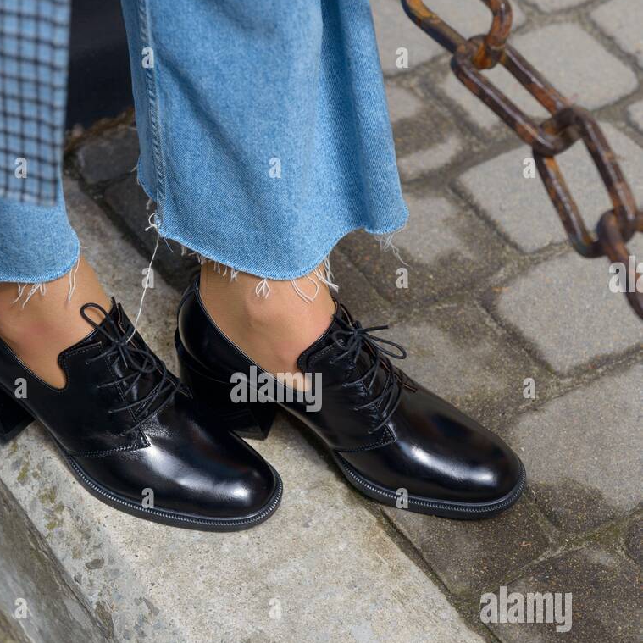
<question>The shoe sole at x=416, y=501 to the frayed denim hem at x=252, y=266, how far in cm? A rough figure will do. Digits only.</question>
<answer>19</answer>
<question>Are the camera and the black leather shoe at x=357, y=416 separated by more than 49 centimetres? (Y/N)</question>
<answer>Y</answer>
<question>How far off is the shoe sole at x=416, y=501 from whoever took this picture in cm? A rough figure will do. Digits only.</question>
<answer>119</answer>
